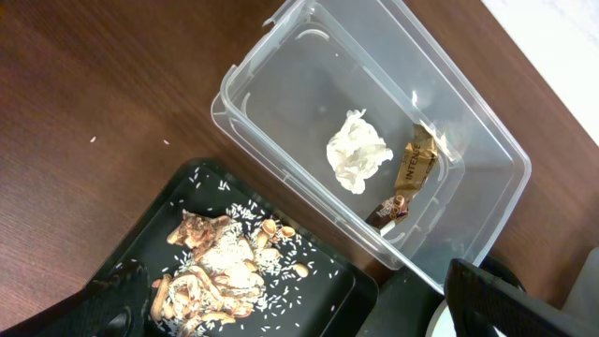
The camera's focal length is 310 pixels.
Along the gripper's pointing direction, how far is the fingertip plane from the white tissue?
25.0 cm more.
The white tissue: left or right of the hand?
Right, I think.
